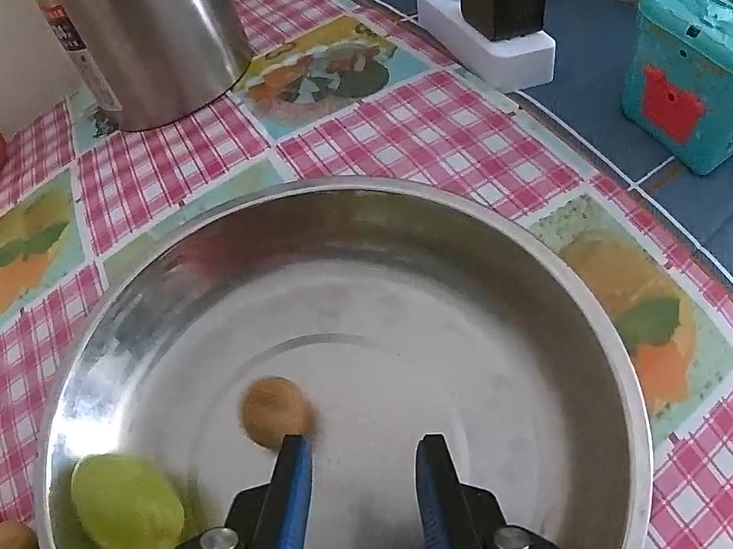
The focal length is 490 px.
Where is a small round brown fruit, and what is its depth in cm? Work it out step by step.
Position in the image: (275, 411)
Edge pixels: (242, 427), (305, 396)
Apparent span = √((305 - 242)² + (427 - 396)²) = 70 px
Real span ≈ 2.9 cm
Distance from the camera = focal length · real span / apparent span = 490 · 2.9 / 70 = 20.3 cm
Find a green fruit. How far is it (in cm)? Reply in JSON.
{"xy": [130, 512], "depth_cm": 15.0}
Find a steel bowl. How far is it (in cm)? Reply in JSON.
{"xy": [411, 312], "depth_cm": 20.1}
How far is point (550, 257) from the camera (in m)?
0.168
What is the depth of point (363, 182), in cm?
19.9
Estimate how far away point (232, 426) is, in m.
0.194
